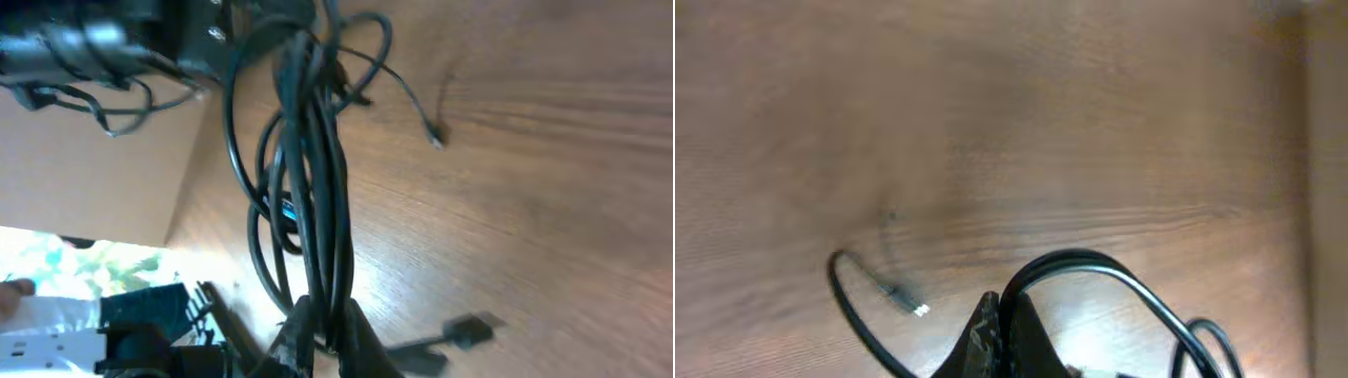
Which of these two is further from the camera: the small plug near <919, 308>, the surface at <1218, 252>?
The surface at <1218, 252>.
In this photo, does the surface at <1036, 341> lie less than 4 centimetres from the point the shot was taken from? True or false?
False.
Of the surface at <1007, 189> and the surface at <764, 33>, which is a longer way from the camera?
The surface at <1007, 189>.
How far away from the viewer does the surface at <842, 252> sit? No need to be exact.
About 20 centimetres.
For this image, determine the depth of the surface at <732, 22>. No need to be exact.
About 17 centimetres.
Could you work out the distance between the small plug near <919, 308> and the surface at <764, 33>? No need to be exact.
About 18 centimetres.
Please tell me the depth of the surface at <1016, 205> as seen from the camera. No need to be exact.
About 27 centimetres.
